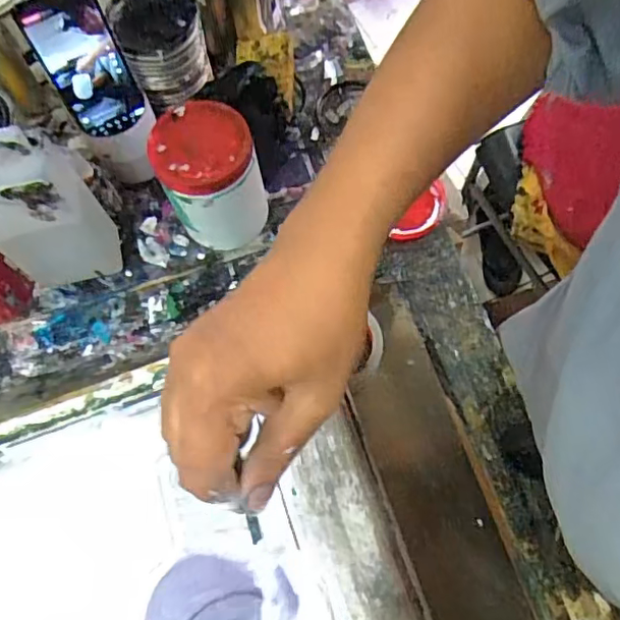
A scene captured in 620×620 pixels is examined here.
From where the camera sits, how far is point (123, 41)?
64.3 cm

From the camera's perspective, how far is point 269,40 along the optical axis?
727mm

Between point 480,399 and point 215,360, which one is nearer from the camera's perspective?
point 215,360

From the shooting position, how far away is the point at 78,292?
2.234 ft

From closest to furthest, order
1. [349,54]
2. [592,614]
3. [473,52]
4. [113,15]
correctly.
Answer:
[473,52], [592,614], [113,15], [349,54]

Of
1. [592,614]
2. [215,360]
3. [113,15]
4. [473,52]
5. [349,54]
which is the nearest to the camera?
[215,360]

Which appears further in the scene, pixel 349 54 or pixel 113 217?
pixel 349 54

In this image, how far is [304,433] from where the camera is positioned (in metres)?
0.267

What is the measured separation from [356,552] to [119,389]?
0.273m

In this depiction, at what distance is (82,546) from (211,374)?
44.7 cm

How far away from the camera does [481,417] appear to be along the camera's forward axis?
0.625m

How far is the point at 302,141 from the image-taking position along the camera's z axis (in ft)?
2.444

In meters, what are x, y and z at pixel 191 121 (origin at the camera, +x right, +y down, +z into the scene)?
(-0.117, -0.187, 0.579)

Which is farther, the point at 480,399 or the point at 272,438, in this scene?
the point at 480,399

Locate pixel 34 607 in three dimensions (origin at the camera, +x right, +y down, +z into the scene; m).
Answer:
(-0.268, 0.288, 0.574)

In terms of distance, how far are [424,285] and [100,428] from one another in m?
0.384

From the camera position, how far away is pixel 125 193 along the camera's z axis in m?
0.717

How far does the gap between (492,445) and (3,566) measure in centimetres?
50.9

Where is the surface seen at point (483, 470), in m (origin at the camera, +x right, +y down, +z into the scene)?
(0.182, 0.169, 0.609)

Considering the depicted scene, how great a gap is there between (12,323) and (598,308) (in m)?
0.614

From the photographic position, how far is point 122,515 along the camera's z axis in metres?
0.596

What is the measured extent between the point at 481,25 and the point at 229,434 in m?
0.241

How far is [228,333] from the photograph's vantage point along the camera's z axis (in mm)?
255
